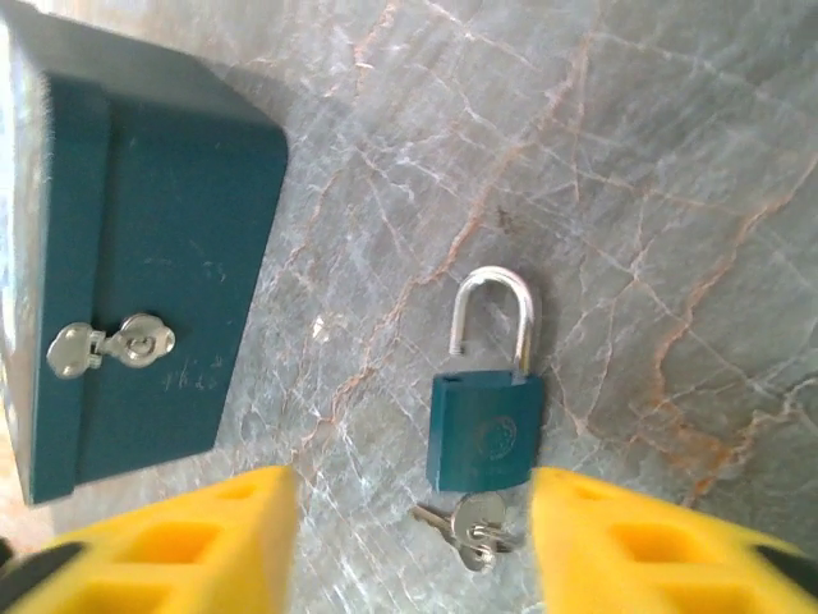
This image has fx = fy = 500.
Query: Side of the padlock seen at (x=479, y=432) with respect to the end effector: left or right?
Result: That's right.
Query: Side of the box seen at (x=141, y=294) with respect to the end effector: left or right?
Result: That's left.
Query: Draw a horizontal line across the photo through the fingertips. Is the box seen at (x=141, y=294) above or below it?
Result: The box seen at (x=141, y=294) appears above the fingertips in the photo.
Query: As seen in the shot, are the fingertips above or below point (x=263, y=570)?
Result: The fingertips appear above point (x=263, y=570) in the shot.
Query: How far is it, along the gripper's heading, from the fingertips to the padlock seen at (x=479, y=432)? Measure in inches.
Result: Something like 0.7 in.
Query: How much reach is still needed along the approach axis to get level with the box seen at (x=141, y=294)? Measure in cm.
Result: Something like 9.1 cm.
